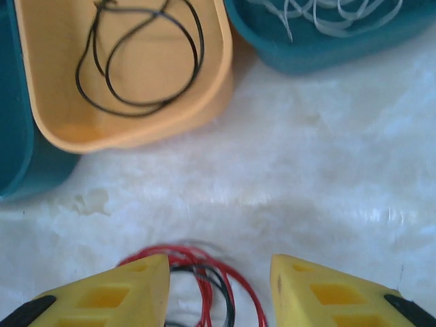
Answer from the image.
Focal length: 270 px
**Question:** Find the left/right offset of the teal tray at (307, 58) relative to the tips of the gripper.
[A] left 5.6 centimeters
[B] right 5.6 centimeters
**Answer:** [B]

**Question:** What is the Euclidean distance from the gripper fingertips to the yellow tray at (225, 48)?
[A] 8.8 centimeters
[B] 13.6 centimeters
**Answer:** [B]

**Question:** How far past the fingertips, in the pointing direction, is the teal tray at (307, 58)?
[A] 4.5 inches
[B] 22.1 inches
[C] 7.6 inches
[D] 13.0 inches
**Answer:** [A]

